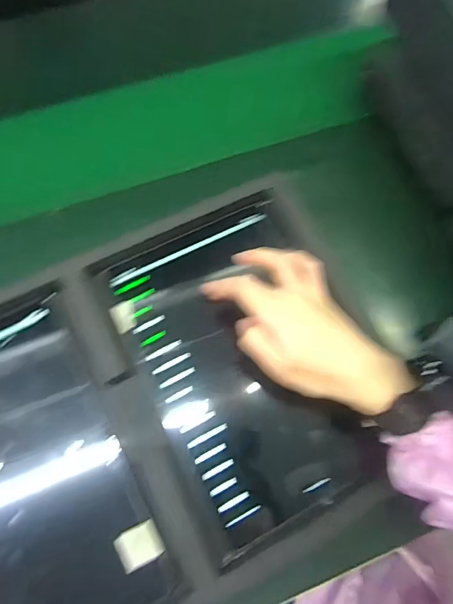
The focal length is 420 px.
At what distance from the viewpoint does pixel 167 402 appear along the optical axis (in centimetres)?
34.6

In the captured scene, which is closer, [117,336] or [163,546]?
[163,546]

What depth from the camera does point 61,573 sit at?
0.30 meters

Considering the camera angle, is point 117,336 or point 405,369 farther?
point 117,336

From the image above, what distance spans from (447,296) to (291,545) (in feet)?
0.95

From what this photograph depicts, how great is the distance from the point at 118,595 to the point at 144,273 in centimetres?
25.2

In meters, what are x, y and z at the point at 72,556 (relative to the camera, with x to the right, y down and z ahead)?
(-0.114, 0.189, 0.309)

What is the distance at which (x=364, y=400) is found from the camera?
292 mm

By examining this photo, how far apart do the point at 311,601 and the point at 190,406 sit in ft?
0.77

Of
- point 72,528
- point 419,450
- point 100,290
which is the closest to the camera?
point 419,450

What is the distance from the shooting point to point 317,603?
1.286ft

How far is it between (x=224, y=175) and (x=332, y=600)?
0.44 meters

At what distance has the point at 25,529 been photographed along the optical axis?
0.31m

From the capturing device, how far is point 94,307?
359mm

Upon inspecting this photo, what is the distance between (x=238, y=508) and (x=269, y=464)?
40 millimetres

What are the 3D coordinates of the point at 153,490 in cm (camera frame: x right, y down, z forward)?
(-5.6, 14.6, 32.4)

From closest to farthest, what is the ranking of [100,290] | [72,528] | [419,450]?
[419,450] → [72,528] → [100,290]

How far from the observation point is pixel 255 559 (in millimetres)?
309

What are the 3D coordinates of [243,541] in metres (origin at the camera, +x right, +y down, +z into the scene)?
(0.013, 0.181, 0.315)

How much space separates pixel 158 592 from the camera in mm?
302

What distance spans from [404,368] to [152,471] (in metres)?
0.21

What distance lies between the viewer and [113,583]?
303 millimetres
